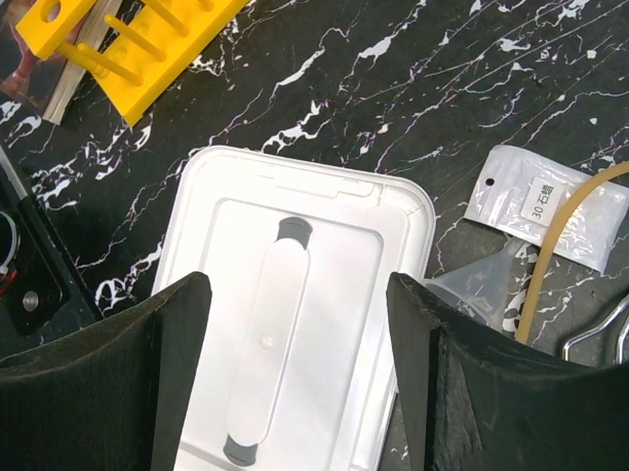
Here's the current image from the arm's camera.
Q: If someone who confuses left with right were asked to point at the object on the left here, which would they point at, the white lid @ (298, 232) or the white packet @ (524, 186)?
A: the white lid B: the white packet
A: B
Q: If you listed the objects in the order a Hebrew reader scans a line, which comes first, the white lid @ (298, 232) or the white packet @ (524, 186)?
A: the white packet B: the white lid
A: A
